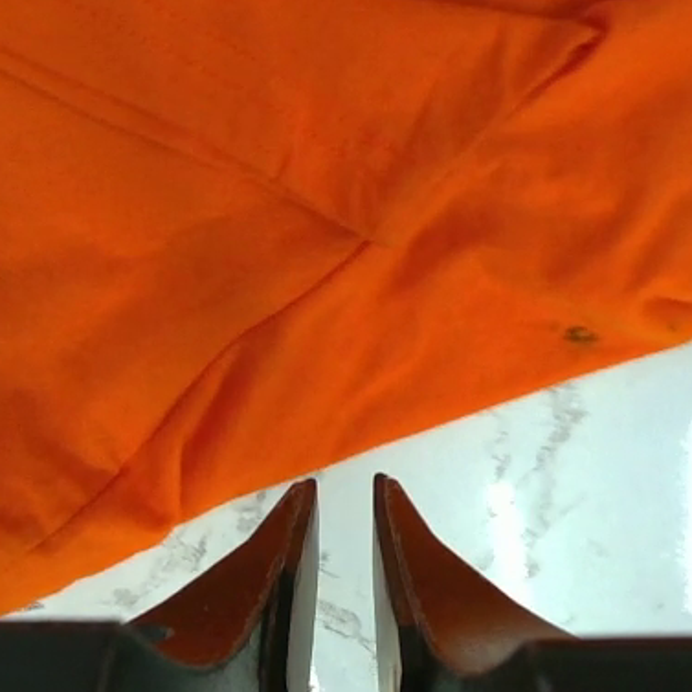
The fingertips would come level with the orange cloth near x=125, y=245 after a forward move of 55 mm.
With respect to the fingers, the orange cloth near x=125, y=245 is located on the left.
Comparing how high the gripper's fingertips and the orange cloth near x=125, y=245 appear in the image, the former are lower.
